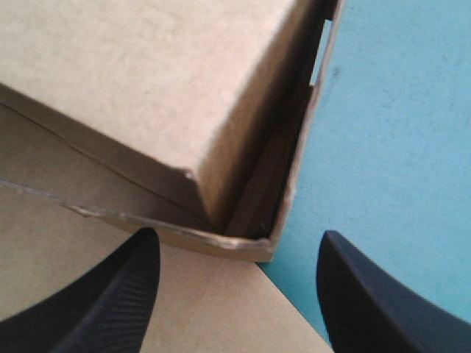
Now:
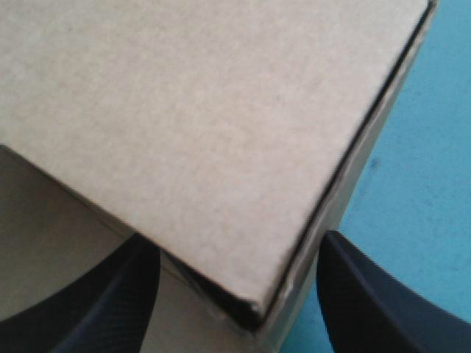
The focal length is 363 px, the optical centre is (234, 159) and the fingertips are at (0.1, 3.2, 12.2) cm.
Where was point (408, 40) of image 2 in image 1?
out of view
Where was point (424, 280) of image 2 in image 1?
[380, 177]
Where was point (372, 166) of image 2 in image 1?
[334, 75]
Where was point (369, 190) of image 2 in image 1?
[331, 99]
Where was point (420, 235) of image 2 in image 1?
[378, 137]
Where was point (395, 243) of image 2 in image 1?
[355, 146]
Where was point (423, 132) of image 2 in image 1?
[383, 37]
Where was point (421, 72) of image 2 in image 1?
out of view
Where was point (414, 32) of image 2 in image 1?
out of view
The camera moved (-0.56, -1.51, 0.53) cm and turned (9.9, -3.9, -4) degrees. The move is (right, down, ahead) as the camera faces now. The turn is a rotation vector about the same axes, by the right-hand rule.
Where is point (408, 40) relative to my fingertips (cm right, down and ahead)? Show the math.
In image 1: out of view, so can't triangulate
Estimated depth ~ 10.4 cm
Right of the camera = (x - centre x) * depth / focal length = (408 - 234) * 10.4 / 363 = 5.0 cm
Down from the camera = (y - centre y) * depth / focal length = (40 - 159) * 10.4 / 363 = -3.4 cm
Offset = (right, down, depth) - fingertips = (5.0, -3.4, 10.4) - (0.1, 3.2, 12.2) = (4.9, -6.6, -1.8) cm
Would closing now pinch that exact spot? no
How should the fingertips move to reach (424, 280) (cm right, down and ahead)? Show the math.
In image 1: (380, 177)
Lens distortion: small, but the shift is too small to rely on once the turn is undone
Estimated depth ~ 24.1 cm
Right of the camera = (x - centre x) * depth / focal length = (424 - 234) * 24.1 / 363 = 12.6 cm
Down from the camera = (y - centre y) * depth / focal length = (280 - 159) * 24.1 / 363 = 8.0 cm
Offset = (right, down, depth) - fingertips = (12.6, 8.0, 24.1) - (0.1, 3.2, 12.2) = (12.5, 4.8, 11.9) cm
Would closing now pinch that exact spot? no
